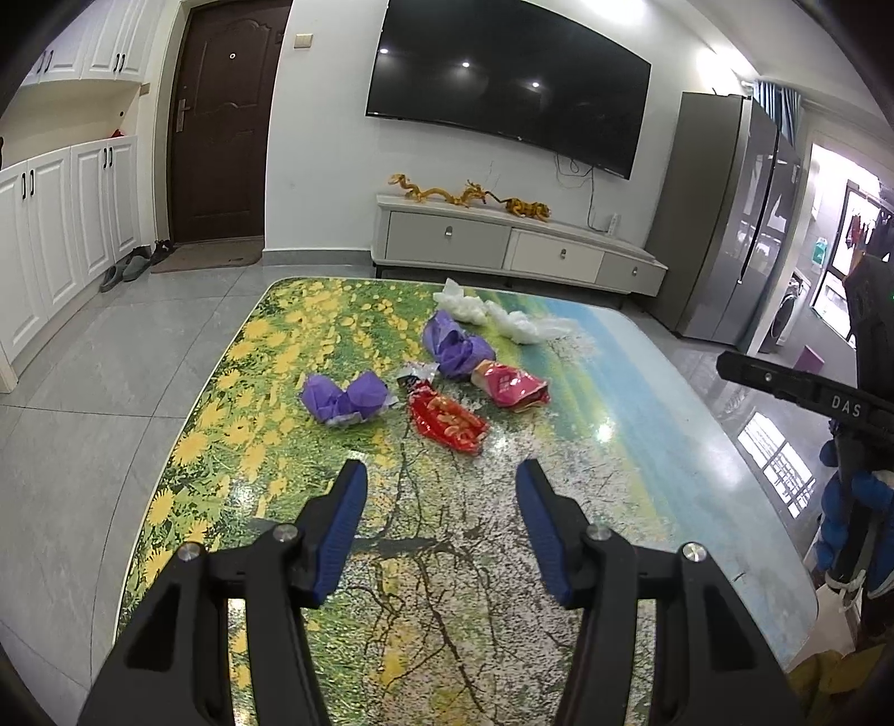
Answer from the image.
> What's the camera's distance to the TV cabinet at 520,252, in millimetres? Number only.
1624
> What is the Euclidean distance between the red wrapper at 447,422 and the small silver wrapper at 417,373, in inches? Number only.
2.1
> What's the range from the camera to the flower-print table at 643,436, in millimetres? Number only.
302
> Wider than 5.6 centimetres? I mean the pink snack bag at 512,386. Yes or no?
No
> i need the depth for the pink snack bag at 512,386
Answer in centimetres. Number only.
29.4
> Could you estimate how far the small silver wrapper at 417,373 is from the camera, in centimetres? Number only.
29.0
